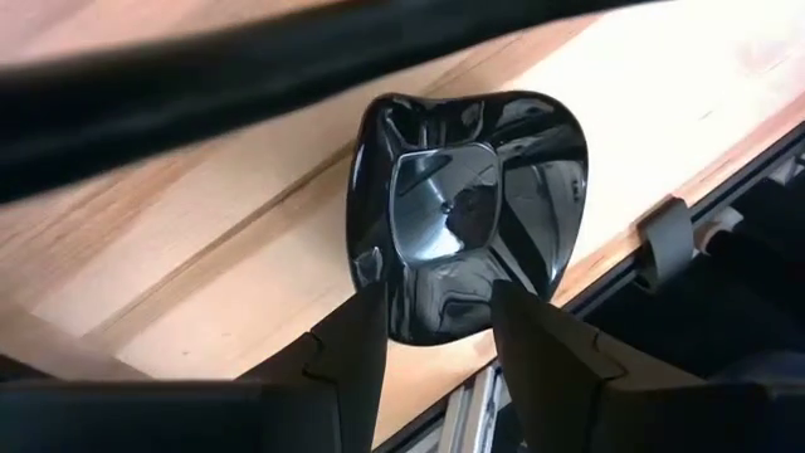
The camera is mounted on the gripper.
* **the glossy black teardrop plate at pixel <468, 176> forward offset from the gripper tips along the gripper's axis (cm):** 1.4
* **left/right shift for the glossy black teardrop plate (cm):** right by 0.7
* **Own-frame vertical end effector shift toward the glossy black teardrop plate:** up
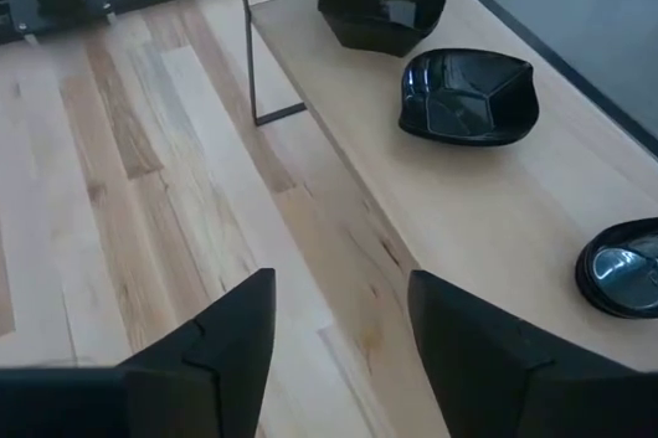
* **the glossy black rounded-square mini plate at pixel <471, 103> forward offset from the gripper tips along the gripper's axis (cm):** 18.6
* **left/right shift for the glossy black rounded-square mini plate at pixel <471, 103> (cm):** right by 10.0
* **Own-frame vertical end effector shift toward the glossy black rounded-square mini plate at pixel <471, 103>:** up
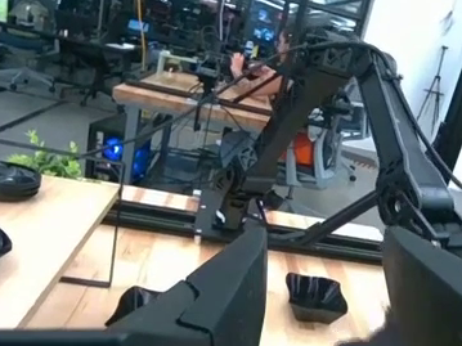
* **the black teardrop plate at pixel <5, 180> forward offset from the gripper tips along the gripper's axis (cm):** 29.7
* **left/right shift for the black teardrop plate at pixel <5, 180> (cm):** left by 30.1
